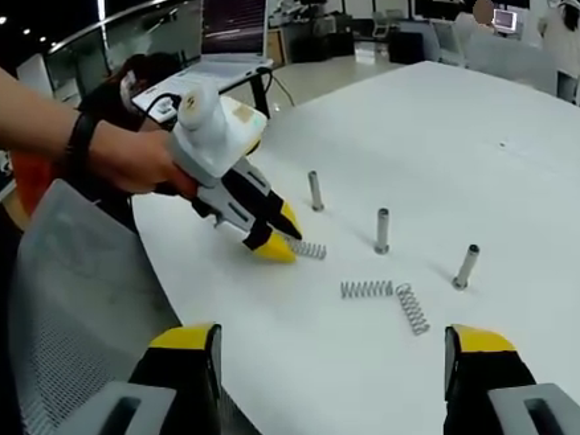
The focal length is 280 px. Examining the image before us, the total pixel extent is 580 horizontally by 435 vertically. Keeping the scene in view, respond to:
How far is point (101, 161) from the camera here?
9.01 inches

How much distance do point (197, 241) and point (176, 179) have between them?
6.01 inches

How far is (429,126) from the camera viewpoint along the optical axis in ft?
1.67

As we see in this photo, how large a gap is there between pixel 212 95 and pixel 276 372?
0.788 feet

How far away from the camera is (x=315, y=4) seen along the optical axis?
13.786ft

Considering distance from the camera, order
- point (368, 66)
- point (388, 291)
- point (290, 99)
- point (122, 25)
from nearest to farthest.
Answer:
point (388, 291) < point (290, 99) < point (368, 66) < point (122, 25)

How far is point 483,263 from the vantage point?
0.26 metres

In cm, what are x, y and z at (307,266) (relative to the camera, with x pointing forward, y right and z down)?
(31.3, 2.0, 5.5)

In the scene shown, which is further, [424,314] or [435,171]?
[435,171]

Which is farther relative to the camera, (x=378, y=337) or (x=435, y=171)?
(x=435, y=171)

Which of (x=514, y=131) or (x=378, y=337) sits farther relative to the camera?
(x=514, y=131)

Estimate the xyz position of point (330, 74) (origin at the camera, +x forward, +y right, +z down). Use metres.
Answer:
(3.636, 0.535, -2.058)

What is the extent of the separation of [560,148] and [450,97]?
340 mm

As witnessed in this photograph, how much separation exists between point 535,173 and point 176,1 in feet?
22.03

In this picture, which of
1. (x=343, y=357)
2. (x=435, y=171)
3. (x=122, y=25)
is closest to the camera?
(x=343, y=357)

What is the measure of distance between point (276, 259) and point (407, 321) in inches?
6.45

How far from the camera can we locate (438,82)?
0.72 meters

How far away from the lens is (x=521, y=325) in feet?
0.63

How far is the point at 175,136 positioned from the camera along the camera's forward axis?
0.23 meters

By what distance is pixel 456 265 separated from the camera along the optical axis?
0.874 feet

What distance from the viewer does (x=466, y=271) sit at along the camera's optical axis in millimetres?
228

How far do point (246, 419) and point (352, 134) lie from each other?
50.2 centimetres

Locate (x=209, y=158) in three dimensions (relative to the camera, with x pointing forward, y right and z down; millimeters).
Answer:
(227, -69, -49)
